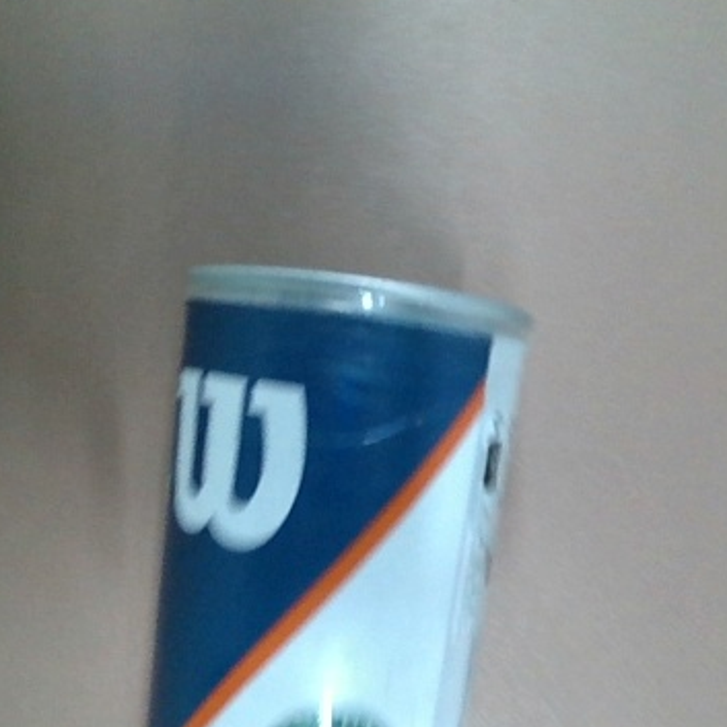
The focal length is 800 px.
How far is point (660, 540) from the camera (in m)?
0.231
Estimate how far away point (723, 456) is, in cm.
23.0
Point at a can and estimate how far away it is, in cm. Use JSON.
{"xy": [349, 400], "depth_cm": 14.5}
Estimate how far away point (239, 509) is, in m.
0.152
